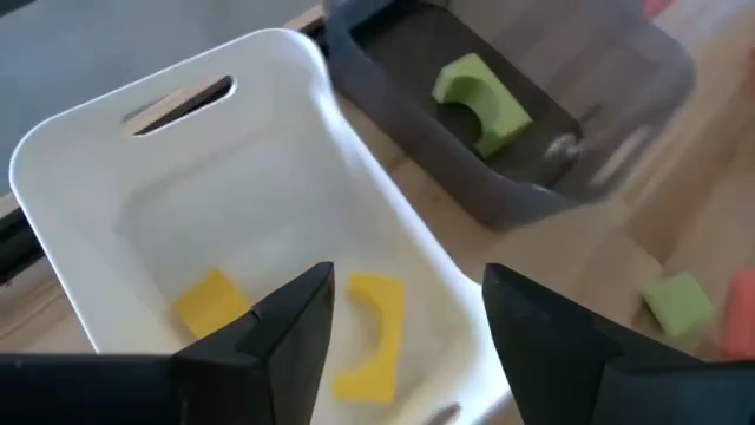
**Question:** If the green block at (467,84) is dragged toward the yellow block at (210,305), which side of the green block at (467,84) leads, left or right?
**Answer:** Left.

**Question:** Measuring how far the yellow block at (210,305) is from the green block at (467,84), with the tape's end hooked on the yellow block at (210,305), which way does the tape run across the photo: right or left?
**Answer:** Right.

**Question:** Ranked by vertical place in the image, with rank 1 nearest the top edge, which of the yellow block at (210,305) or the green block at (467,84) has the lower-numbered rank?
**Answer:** The green block.

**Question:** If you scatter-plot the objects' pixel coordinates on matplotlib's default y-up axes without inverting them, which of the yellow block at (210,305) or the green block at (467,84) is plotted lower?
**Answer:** The green block.

